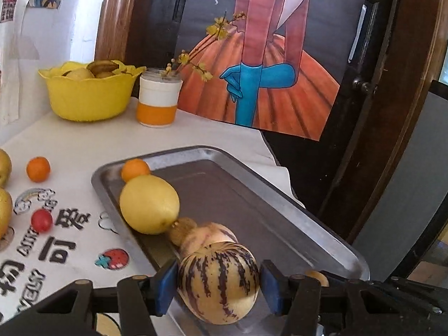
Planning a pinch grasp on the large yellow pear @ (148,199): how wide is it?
The span of the large yellow pear @ (148,199) from edge to edge is 5.7 cm.
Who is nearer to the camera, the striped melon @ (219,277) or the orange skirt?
From the camera's viewpoint, the closer of the striped melon @ (219,277) and the orange skirt is the striped melon.
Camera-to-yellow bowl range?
The camera is separated from the yellow bowl by 39.2 cm.
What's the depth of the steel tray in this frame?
The distance between the lens and the steel tray is 34.2 cm.
